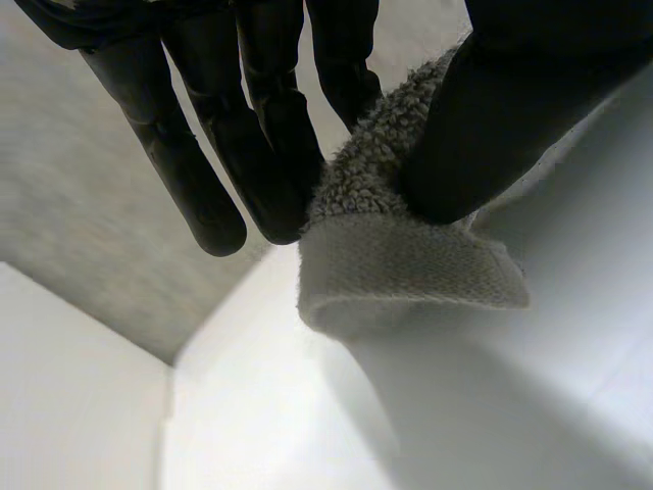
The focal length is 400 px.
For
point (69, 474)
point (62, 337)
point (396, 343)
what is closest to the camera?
point (396, 343)

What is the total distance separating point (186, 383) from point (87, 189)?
311 millimetres

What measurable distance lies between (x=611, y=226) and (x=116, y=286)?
2.060 feet

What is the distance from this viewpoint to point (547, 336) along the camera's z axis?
8.28 inches

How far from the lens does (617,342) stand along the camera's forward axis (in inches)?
7.27

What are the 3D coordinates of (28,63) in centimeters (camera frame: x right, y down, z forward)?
(-38.9, -24.0, 51.6)

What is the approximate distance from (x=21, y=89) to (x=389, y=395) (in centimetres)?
59.6

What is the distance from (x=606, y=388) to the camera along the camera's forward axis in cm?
17.5

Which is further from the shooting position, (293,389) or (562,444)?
(293,389)

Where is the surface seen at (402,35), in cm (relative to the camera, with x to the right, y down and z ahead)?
(12.7, -36.1, 67.3)

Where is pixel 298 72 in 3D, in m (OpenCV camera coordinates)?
(-0.046, -0.278, 0.633)

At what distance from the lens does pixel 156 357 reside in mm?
650

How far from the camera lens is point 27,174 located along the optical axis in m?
0.544

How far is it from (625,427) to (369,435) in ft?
0.443

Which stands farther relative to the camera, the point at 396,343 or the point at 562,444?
the point at 396,343

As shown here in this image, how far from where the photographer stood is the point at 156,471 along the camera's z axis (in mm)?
435

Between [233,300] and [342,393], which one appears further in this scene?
[233,300]

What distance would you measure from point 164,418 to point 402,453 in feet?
1.317

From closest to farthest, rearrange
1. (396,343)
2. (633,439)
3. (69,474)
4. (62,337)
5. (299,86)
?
1. (633,439)
2. (396,343)
3. (69,474)
4. (62,337)
5. (299,86)

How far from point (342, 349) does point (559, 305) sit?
0.542 ft

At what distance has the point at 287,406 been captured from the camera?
0.326 meters

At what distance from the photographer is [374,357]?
0.290 m

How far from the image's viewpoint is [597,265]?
218 mm
